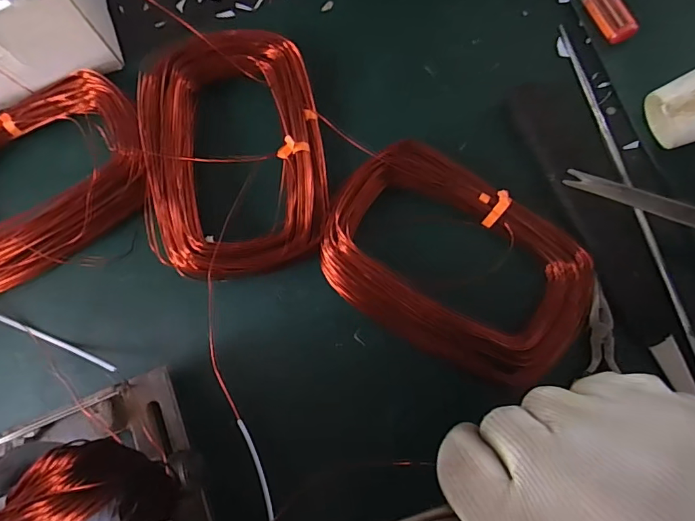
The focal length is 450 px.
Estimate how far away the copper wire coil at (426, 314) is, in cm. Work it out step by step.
Opposite edges: (337, 193), (576, 340)
Real span ≈ 18.2 cm
Span in pixels = sqrt((576 - 337)^2 + (340 - 193)^2) = 281 px
Depth = focal length * real span / span in pixels = 450 * 18.2 / 281 = 29.1 cm
